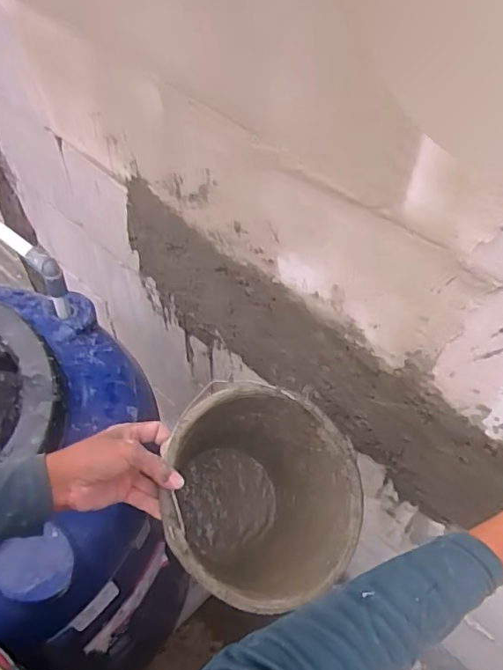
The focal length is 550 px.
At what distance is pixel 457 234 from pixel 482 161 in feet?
0.216

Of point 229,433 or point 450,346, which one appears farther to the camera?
point 229,433

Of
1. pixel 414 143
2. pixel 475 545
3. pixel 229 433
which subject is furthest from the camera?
pixel 229 433

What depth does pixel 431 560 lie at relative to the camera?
1.344 feet

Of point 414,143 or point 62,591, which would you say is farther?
point 62,591

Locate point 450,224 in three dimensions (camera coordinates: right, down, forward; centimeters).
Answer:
(17.3, -9.2, 49.3)

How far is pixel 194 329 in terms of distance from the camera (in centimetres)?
98.9

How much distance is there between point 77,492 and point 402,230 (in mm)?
397

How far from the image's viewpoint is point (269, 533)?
2.406ft

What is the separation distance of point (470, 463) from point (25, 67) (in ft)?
2.766

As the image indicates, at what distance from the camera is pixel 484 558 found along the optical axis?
395 mm

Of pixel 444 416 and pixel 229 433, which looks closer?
pixel 444 416

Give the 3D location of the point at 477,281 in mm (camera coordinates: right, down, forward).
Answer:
(205, -46, 505)

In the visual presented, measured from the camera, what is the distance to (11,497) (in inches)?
19.19

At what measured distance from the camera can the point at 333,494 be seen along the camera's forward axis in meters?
0.683

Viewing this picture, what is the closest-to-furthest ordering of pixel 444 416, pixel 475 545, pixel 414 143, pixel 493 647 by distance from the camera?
pixel 475 545, pixel 414 143, pixel 444 416, pixel 493 647

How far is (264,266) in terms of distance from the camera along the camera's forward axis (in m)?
0.728

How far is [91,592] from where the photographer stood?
2.275 ft

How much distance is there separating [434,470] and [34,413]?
1.720 feet

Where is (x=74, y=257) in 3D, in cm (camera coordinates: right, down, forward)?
(-37.0, -15.3, 120.6)

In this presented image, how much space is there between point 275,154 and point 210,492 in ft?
1.405

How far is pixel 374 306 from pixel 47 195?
0.778 metres

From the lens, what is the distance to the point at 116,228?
0.992 m
